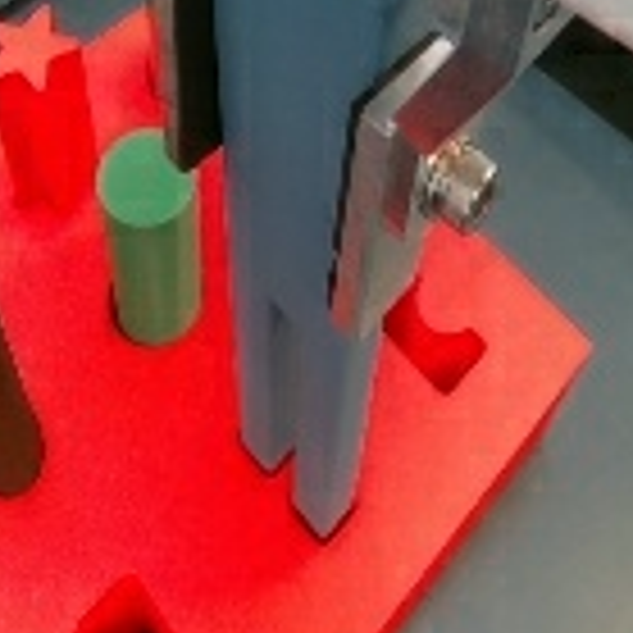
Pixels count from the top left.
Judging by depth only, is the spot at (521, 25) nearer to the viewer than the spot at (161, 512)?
yep
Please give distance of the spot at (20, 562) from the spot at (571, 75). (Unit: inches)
13.5 inches
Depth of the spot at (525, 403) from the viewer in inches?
10.4 inches
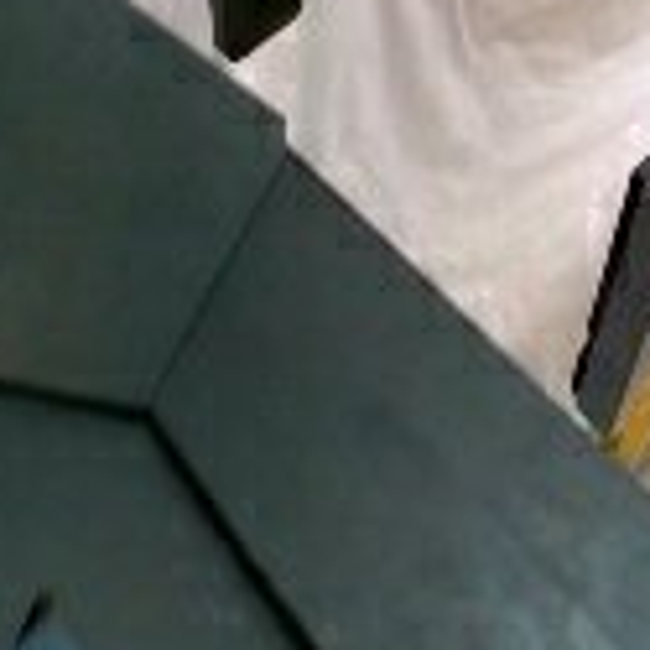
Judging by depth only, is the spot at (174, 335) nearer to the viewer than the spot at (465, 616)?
nope
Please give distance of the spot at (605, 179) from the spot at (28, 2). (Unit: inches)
17.3 inches
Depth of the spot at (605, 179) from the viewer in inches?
25.8 inches
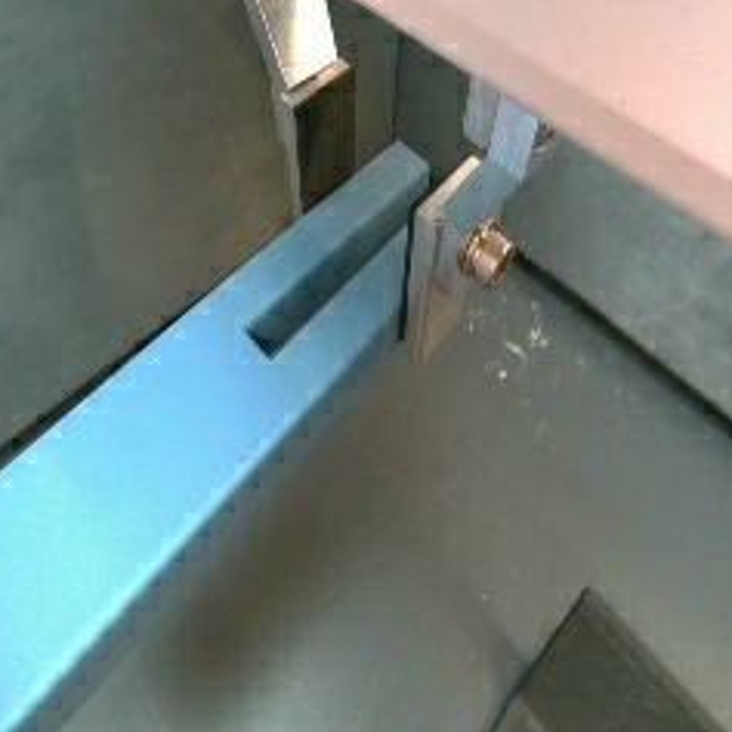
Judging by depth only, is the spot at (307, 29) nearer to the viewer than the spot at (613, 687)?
yep
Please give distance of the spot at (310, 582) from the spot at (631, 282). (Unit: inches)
7.8 inches
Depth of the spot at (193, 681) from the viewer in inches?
7.2 inches
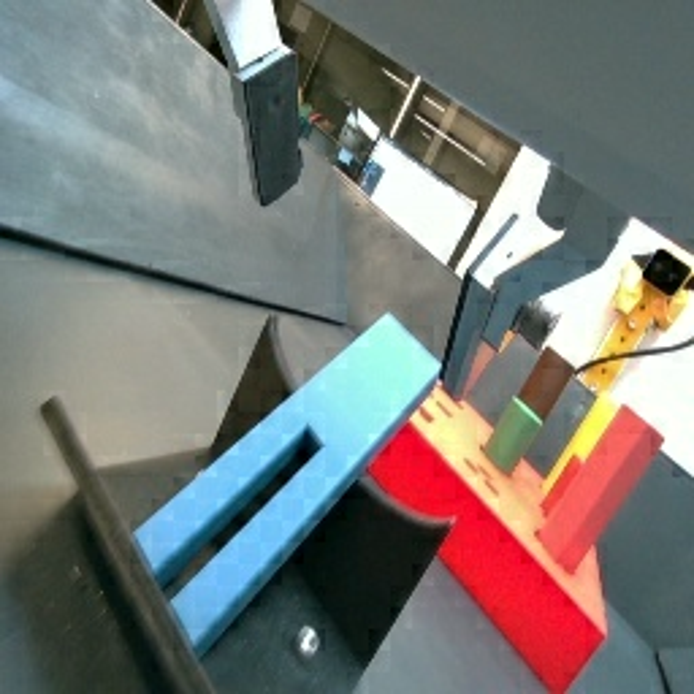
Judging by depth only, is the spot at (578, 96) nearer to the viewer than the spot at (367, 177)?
yep
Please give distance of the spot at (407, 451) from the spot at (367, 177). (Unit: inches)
93.7 inches
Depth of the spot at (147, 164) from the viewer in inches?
14.7 inches
